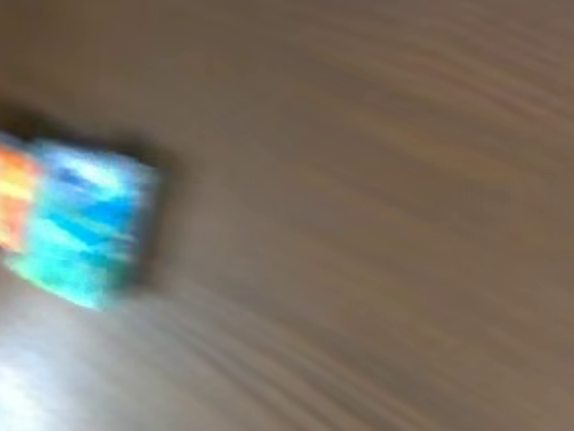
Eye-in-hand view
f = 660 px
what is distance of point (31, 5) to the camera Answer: The depth is 39.6 cm.
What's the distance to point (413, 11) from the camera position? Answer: It's about 29.7 cm away.
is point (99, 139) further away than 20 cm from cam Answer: Yes.
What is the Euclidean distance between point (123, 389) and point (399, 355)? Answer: I get 14.9 cm.
